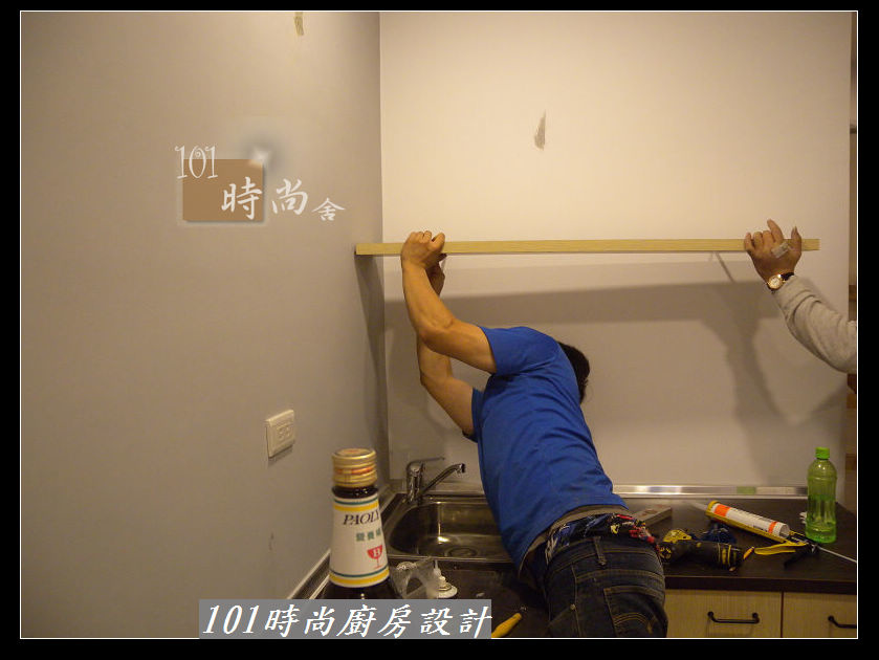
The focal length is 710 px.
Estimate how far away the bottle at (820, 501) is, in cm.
174.2
